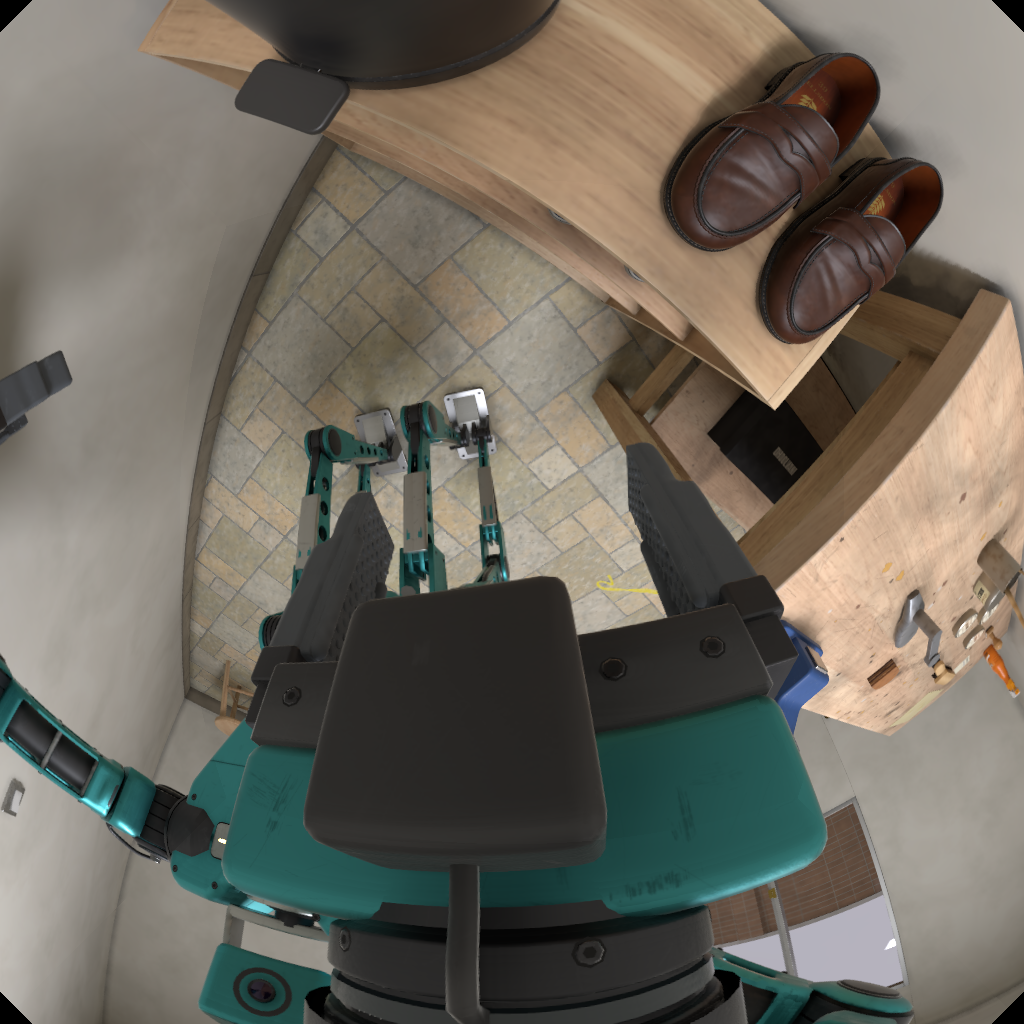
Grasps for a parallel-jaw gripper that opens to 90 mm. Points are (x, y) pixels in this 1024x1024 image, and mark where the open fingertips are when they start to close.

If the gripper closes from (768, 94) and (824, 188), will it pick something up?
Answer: Yes

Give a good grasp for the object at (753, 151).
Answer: [[759, 97], [824, 186]]

